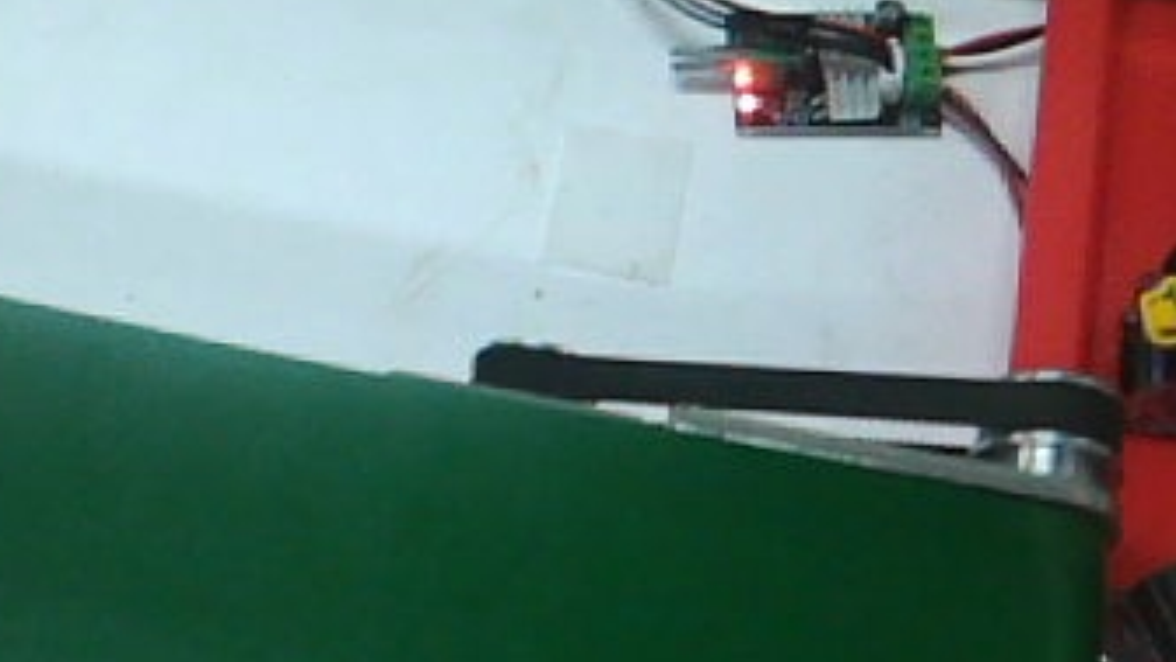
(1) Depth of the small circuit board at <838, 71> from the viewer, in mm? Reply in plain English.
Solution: The distance from the camera to the small circuit board at <838, 71> is 408 mm.
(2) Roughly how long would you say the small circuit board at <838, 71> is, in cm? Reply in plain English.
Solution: The estimate for the length of the small circuit board at <838, 71> is 6.2 cm.
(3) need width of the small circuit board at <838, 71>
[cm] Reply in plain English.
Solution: Measured across, the small circuit board at <838, 71> comes to 2.7 cm.
